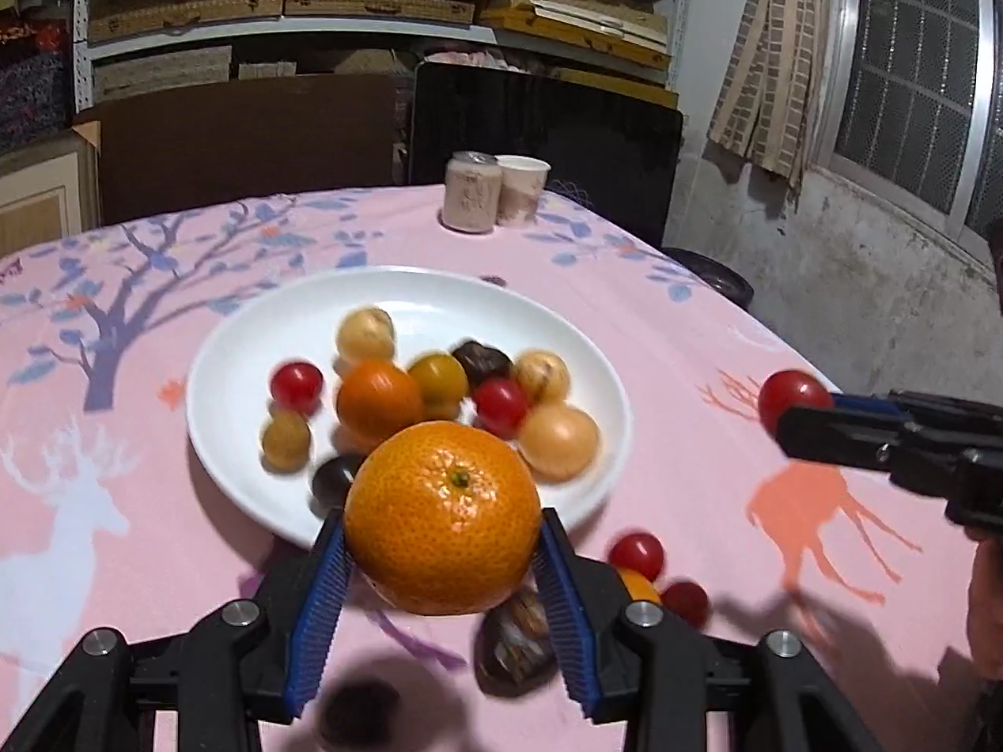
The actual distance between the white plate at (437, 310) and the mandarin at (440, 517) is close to 11.3 inches.
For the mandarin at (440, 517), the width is 1.7 inches.
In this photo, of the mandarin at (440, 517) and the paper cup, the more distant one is the paper cup.
